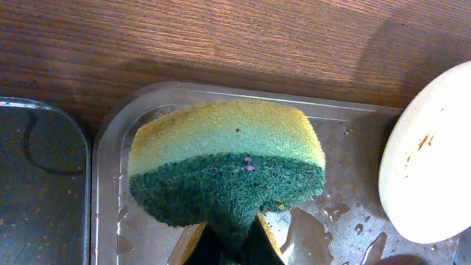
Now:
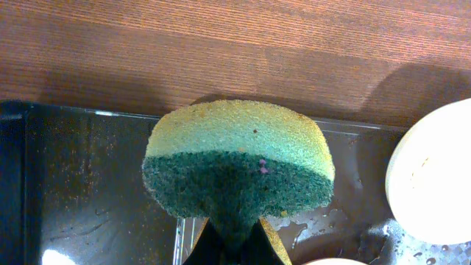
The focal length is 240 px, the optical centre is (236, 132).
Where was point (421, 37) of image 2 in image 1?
out of view
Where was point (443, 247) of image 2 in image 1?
[432, 246]
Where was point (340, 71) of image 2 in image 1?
[333, 30]
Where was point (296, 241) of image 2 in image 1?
out of view
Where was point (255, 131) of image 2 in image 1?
moved
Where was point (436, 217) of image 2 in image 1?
[429, 215]
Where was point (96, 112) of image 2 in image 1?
out of view
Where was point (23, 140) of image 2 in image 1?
out of view
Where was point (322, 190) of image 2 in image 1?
on the gripper
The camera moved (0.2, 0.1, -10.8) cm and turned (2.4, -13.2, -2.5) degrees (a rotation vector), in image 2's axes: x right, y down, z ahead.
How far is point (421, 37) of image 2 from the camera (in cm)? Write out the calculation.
Same point in image 1: out of view, so can't triangulate
Depth ≈ 28.4 cm
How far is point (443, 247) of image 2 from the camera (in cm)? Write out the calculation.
Same point in image 1: (432, 246)
Lens distortion: small
With the camera's turn undone = (432, 246) rotated by (-2.4, 13.2, 2.5) degrees = (548, 304)
Parallax in x = 548 - 443 = 105 px
Pixels from centre = 548 - 236 = 312 px
Depth = (focal length · move right - pixels from centre · move ahead) / parallax = (240 · 0.2 - 312 · (-10.8)) / 105 = (48 - (-3369.6)) / 105 = 3417.6 / 105 = 32.5 cm
